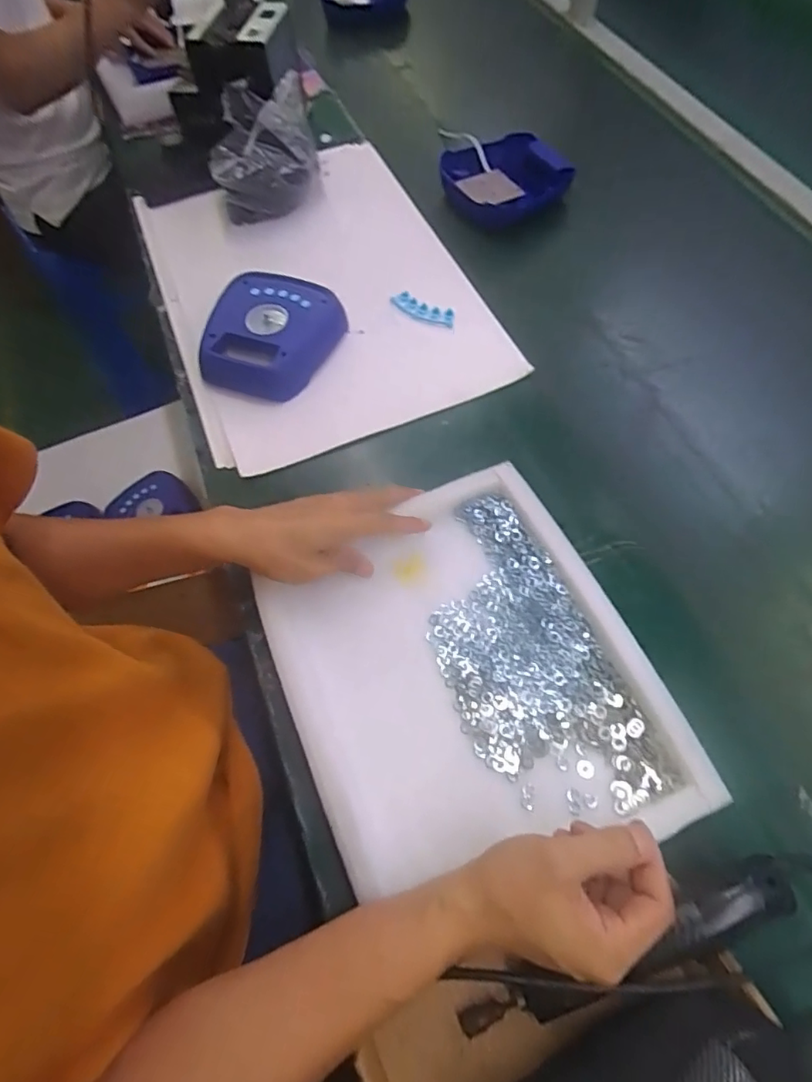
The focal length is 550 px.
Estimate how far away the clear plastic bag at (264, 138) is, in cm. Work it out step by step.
Endpoints: (240, 81), (240, 224)
Actual size ≈ 20.9 cm
Size in the image = 224 - 81 = 143 px
Distance = focal length × actual size / size in the image = 550 × 20.9 / 143 = 80.4 cm
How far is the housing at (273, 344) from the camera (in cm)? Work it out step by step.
Endpoints: (203, 331), (347, 331)
Actual size ≈ 18.3 cm
Size in the image = 347 - 203 = 144 px
Distance = focal length × actual size / size in the image = 550 × 18.3 / 144 = 69.9 cm
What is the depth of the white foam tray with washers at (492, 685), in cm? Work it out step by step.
Endpoints: (506, 464), (661, 839)
Actual size ≈ 36.0 cm
Size in the image = √((661 - 506)² + (839 - 464)²) = 406 px
Distance = focal length × actual size / size in the image = 550 × 36.0 / 406 = 48.8 cm
